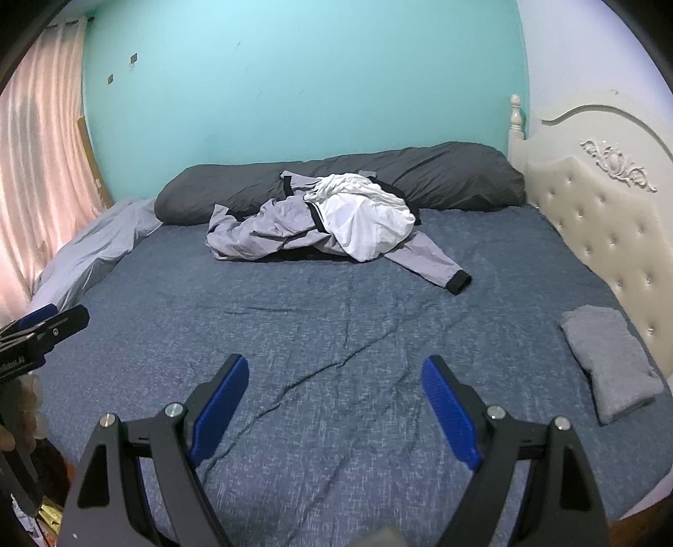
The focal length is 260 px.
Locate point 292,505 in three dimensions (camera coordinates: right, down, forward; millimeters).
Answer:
(-65, 317, 277)

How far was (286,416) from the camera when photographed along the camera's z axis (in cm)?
40.7

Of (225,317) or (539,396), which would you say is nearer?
(539,396)

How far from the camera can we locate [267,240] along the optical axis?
748 mm

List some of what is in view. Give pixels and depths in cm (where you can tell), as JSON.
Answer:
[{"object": "white garment", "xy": [361, 222]}, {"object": "cream tufted headboard", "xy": [609, 219]}, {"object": "long dark grey pillow", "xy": [442, 177], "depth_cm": 93.4}, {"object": "pale grey duvet", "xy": [97, 252]}, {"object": "crumpled light grey jacket", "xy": [269, 227]}, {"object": "folded grey garment", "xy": [609, 361]}]

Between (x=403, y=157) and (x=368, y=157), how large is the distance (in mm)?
157

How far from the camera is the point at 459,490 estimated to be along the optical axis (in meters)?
0.265

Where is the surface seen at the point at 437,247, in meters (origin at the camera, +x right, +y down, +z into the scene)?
(0.304, -0.125, 0.733)

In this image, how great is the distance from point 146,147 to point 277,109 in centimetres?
87.2

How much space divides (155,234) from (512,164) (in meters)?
1.919

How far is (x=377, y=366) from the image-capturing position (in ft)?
1.561

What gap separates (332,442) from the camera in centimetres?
36.2

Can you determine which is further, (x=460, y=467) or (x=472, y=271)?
(x=472, y=271)

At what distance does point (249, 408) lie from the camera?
0.417 m

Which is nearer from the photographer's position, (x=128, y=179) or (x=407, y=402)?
(x=407, y=402)

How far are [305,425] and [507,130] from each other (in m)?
1.365

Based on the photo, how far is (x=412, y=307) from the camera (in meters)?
0.593

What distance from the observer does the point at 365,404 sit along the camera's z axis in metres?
0.416
